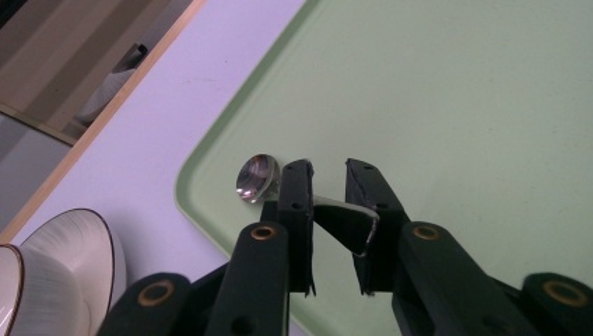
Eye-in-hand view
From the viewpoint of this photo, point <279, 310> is 0.050 metres away.
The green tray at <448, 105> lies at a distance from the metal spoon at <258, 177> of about 0.128 metres.
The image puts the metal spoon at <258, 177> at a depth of 0.209 metres.
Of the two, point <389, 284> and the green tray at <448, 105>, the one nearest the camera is point <389, 284>.
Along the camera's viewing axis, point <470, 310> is 0.048 metres out.
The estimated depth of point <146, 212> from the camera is 0.266 metres.
